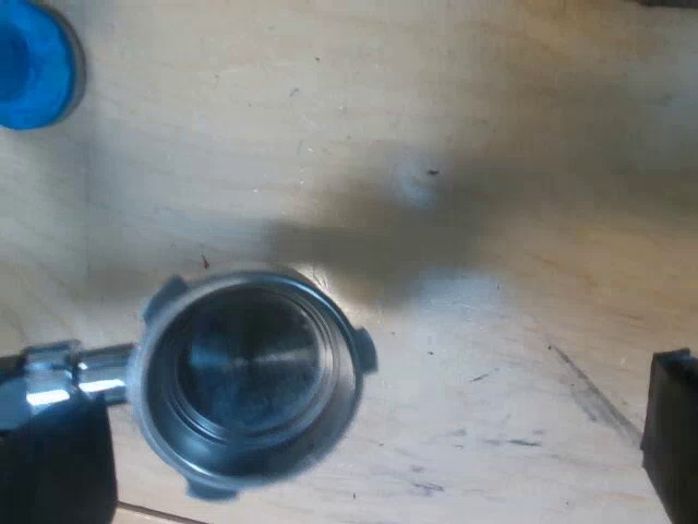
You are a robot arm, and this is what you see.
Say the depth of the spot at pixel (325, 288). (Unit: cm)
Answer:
The camera is 28 cm from the spot at pixel (325, 288).
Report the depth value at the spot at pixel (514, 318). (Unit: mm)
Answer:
Roughly 264 mm from the viewpoint.
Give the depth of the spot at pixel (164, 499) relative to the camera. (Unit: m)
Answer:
I'd estimate 0.31 m.
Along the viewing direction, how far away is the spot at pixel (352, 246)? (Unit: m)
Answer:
0.27 m or so.
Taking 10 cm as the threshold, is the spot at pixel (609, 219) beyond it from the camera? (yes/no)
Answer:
Yes
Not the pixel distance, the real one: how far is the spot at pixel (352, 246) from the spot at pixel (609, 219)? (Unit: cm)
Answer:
Best guess: 10 cm.
